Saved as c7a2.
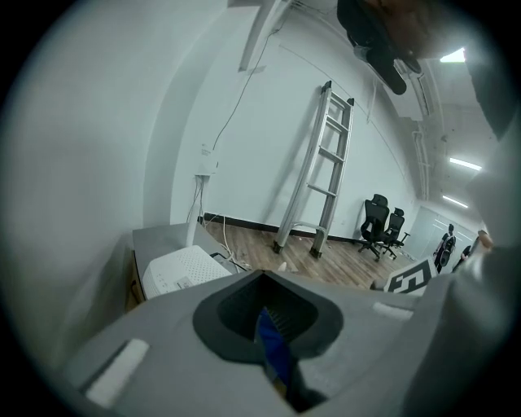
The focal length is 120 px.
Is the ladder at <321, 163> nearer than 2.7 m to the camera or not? Yes
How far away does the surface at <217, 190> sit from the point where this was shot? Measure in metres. The surface at <217, 190> sits about 1.113 m away.
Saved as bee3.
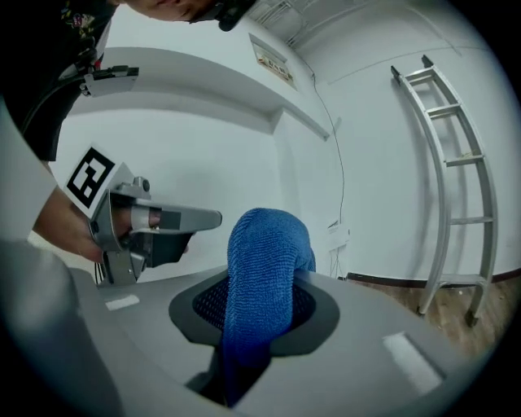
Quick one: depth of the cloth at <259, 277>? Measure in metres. Estimated at 0.066 m.
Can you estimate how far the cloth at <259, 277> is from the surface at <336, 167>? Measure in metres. My estimate is 1.259 m.
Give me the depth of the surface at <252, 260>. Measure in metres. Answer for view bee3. About 0.070 m from the camera.
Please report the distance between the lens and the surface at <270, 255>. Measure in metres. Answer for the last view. 0.069 m.
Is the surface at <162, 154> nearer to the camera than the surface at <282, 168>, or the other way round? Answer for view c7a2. The surface at <162, 154>.
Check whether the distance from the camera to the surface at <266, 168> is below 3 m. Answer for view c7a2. Yes
